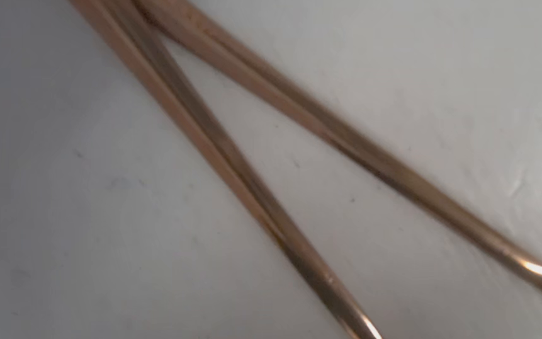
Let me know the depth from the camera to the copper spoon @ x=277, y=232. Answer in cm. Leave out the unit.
8.4

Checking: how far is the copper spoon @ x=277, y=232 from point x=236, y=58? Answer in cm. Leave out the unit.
3.1

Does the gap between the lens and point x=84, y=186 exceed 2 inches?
Yes

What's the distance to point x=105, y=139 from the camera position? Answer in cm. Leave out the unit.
9.0

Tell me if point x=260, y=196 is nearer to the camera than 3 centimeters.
No

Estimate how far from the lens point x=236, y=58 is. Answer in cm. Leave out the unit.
7.8

